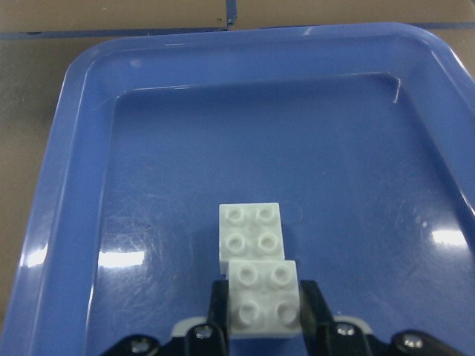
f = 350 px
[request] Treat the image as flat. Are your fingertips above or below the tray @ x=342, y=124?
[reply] Below.
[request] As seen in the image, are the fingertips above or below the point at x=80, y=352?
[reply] Above.
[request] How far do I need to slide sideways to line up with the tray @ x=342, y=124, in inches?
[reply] Right by 2.4 in.
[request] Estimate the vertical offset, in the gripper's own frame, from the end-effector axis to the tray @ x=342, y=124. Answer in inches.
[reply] Up by 3.4 in.
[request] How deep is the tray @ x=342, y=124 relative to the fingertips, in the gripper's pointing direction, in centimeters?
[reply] Roughly 9.3 cm.
